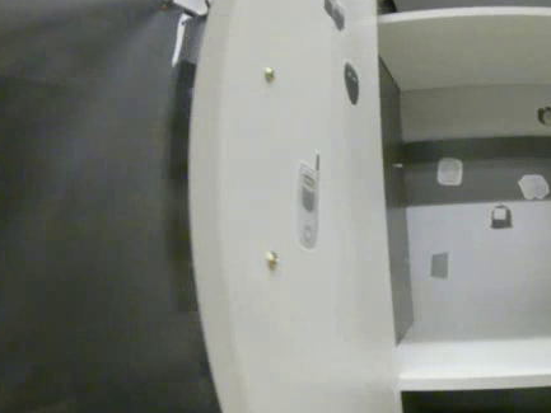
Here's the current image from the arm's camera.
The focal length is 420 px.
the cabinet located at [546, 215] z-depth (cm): 52
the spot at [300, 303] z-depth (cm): 19
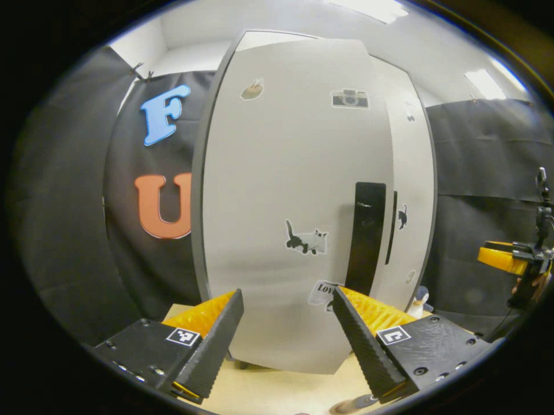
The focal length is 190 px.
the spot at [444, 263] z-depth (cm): 72
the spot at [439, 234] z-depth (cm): 74
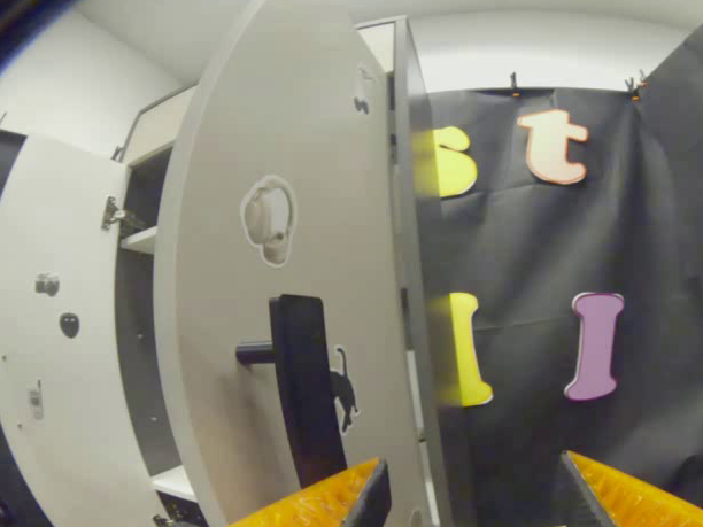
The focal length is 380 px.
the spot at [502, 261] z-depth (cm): 83
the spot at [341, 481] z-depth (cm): 12
